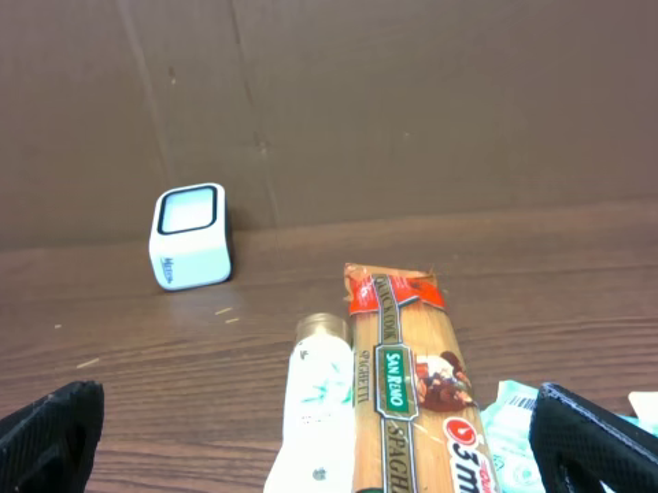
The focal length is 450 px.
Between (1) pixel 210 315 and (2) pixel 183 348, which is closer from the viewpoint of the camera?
(2) pixel 183 348

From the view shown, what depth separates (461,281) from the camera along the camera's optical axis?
0.46m

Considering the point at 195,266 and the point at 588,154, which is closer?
the point at 195,266

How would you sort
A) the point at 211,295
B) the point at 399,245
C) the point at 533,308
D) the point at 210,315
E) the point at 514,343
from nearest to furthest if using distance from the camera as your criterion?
the point at 514,343 < the point at 533,308 < the point at 210,315 < the point at 211,295 < the point at 399,245

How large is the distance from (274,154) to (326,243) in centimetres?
14.5

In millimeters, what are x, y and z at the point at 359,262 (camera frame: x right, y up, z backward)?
(36, -19, -530)

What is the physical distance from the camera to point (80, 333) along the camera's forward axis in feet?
1.54

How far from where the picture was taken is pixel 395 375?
298mm

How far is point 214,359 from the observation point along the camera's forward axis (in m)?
0.40

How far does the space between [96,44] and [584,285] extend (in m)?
0.64

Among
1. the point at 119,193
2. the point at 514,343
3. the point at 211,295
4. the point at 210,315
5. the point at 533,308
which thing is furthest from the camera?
the point at 119,193

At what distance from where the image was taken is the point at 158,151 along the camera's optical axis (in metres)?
0.63

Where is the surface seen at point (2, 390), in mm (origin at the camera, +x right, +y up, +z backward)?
(-304, -135, -401)

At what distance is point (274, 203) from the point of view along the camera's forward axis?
645mm

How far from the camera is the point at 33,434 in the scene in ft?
0.24

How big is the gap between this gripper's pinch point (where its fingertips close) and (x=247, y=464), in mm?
237

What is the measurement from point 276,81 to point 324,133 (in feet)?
0.30

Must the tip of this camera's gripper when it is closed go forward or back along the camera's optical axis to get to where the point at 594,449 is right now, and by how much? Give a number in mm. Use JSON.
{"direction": "back", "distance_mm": 19}

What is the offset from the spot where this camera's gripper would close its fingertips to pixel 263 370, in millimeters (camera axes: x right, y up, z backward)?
(-52, -72, -285)

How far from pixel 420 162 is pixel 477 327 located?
0.897 feet

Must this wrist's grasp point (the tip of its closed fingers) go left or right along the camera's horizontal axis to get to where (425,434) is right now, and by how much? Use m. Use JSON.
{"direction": "right", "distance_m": 0.057}

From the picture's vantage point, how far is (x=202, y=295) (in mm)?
509

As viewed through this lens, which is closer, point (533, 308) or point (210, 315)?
point (533, 308)

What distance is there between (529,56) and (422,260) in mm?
271

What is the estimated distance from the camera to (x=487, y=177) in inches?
23.38

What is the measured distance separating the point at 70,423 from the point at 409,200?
0.57m

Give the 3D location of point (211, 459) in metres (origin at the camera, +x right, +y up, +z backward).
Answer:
(-0.081, -0.148, -0.305)
